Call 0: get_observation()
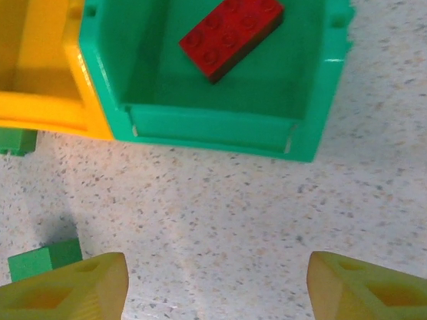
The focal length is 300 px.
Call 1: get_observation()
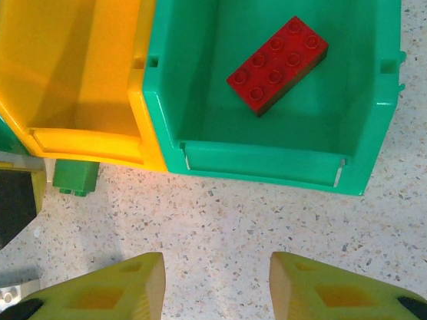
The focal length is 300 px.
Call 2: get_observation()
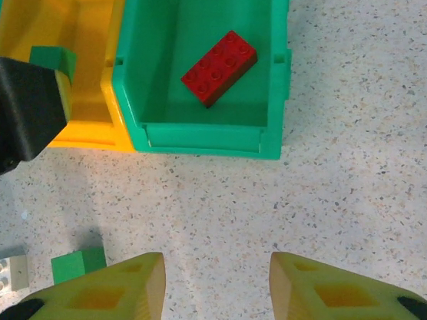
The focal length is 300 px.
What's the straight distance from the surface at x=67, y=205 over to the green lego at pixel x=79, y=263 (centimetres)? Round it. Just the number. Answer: 7
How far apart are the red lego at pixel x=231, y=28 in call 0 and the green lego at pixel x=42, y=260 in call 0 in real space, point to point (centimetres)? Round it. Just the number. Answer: 19
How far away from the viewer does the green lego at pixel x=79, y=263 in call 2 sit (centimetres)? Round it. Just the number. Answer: 25
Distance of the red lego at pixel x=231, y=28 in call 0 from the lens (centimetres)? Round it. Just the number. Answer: 19
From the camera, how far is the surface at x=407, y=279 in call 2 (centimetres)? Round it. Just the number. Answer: 22
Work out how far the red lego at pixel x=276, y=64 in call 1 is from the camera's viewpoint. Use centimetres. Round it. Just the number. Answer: 20
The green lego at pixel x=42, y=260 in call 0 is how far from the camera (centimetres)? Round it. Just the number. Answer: 19
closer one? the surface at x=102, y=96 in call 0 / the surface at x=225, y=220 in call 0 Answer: surface at x=102, y=96 in call 0
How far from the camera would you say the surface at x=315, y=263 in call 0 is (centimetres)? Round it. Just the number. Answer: 9
